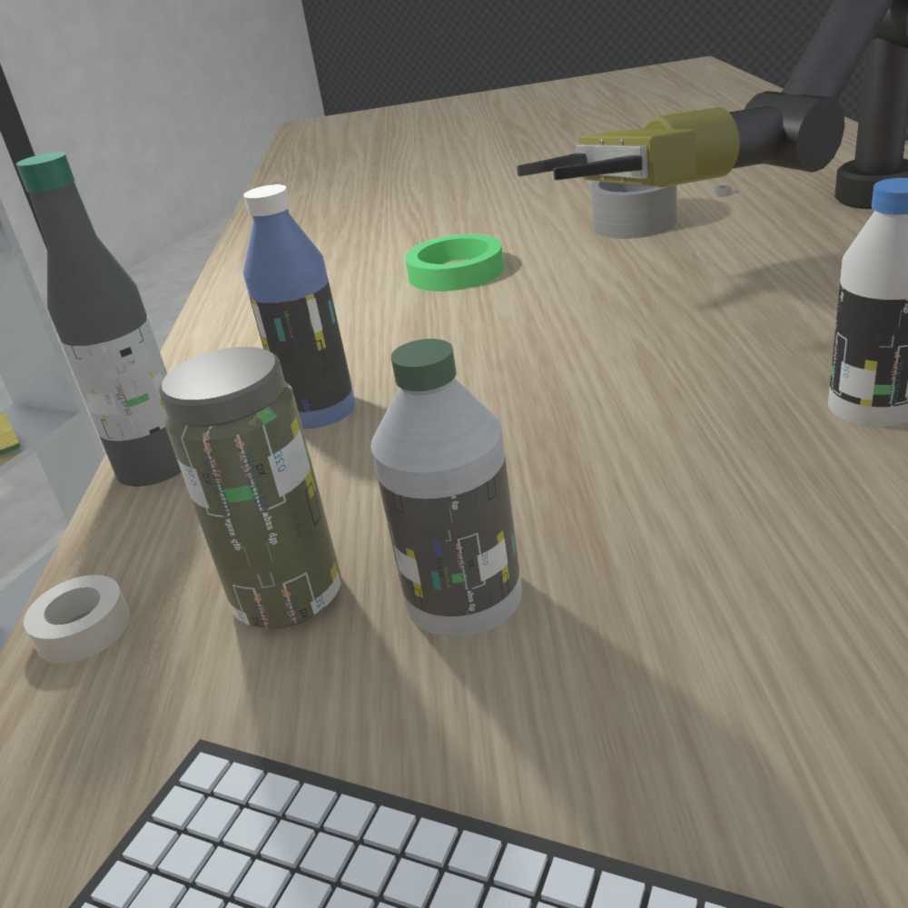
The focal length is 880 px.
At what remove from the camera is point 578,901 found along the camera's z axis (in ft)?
1.065

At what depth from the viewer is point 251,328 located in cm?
88.7

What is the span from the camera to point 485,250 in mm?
946

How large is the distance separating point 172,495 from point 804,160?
587 mm

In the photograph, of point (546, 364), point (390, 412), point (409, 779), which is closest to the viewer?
point (409, 779)

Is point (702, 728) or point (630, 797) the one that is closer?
point (630, 797)

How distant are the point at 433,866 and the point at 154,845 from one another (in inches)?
4.69

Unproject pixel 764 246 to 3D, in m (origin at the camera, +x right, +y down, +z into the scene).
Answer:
(0.311, -0.208, 0.885)

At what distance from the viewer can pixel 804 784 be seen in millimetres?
372

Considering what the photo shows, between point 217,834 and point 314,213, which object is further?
point 314,213

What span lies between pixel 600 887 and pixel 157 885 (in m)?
0.175

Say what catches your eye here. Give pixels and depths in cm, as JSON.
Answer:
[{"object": "bottle", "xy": [446, 497], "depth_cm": 42.5}]

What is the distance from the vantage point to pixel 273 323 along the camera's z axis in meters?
0.648

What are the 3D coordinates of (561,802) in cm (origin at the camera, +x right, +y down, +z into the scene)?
(4.6, 15.0, 38.0)

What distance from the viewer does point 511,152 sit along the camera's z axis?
134.6 cm

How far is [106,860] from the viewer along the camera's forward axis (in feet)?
1.214

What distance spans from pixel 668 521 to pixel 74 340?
1.333 feet

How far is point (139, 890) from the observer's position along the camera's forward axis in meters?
0.356
